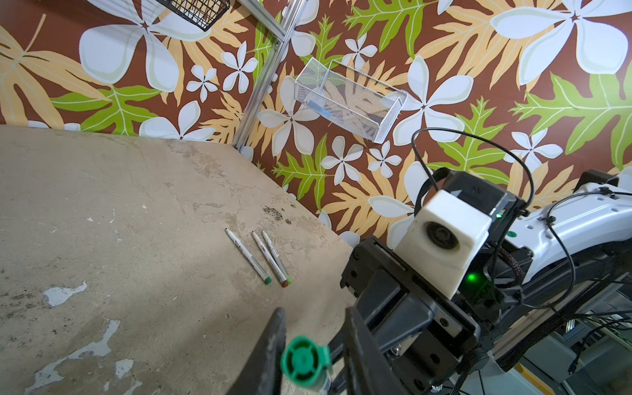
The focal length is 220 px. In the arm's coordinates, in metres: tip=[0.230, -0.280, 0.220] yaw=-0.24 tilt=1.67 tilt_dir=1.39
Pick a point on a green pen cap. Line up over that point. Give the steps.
Green pen cap: at (306, 358)
Spot straight below the gripper: below the picture
Error right in the picture ≈ -0.008 m
Error up in the picture ≈ -0.023 m (as if seen from straight overhead; perspective puts the point's pixel above the landing spot)
Picture right, in the arm's axes = (cos(yaw), sin(yaw)) = (cos(-0.24), sin(-0.24)) = (0.971, -0.238)
Picture up, in the arm's axes = (-sin(yaw), cos(yaw)) = (0.238, 0.971)
Move = error right * picture right + error up * picture up = -0.008 * (0.971, -0.238) + (-0.023) * (0.238, 0.971) = (-0.013, -0.020) m
Goal = tip + move = (0.230, -0.280) + (-0.013, -0.020) = (0.217, -0.300) m
Distance to move = sqrt((-0.013)^2 + (-0.020)^2) = 0.024 m
Lined up to begin with (within 0.02 m)? 0.024 >= 0.02, so no
